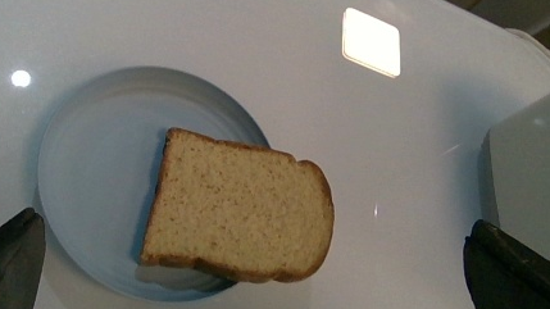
Q: Would panning the wrist camera slightly left bring the plate at 101,145 nearer the image centre?
A: yes
Q: If the plate at 101,145 were dragged vertically to the bottom of the photo, would the bottom-left quarter contain it?
A: yes
